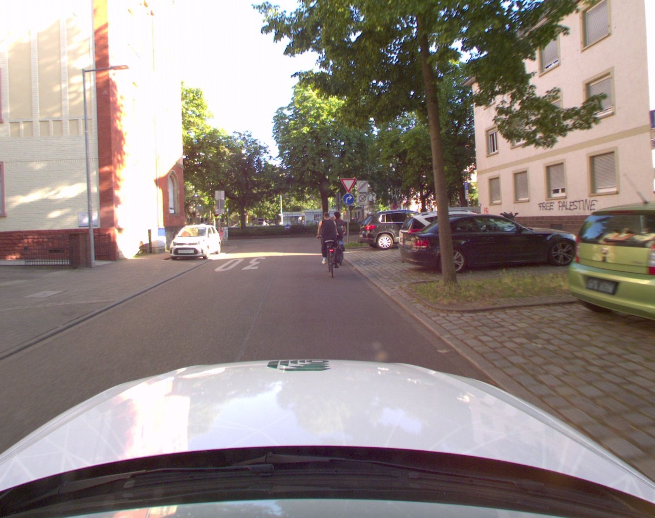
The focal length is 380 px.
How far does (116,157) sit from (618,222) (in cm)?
1677

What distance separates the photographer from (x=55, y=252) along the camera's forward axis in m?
15.1

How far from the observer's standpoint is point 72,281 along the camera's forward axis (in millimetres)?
9690

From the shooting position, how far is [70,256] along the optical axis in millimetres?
14995

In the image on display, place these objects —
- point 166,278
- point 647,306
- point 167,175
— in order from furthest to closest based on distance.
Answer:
point 167,175, point 166,278, point 647,306

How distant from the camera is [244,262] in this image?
1386cm

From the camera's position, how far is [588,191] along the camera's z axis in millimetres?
16701

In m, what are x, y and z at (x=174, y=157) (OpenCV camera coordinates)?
(-9.94, -6.43, 22.77)

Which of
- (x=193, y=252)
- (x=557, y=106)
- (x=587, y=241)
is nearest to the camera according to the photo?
(x=587, y=241)

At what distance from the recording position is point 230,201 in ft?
132

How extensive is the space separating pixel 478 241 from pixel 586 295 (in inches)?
175

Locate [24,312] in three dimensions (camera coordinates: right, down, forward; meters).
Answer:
(-5.54, 0.96, 6.47)

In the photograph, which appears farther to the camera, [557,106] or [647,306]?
[557,106]

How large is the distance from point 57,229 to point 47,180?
2.10 metres

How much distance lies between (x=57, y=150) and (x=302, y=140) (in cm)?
1999

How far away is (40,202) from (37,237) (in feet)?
4.81

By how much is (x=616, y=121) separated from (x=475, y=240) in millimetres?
10308

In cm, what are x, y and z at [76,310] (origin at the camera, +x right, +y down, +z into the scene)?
(-470, 94, 670)

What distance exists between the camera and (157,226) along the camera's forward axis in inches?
783

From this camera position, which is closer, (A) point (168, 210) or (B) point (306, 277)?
(B) point (306, 277)

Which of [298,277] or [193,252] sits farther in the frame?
[193,252]

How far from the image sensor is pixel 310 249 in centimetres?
1931

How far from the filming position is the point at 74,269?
40.2 feet
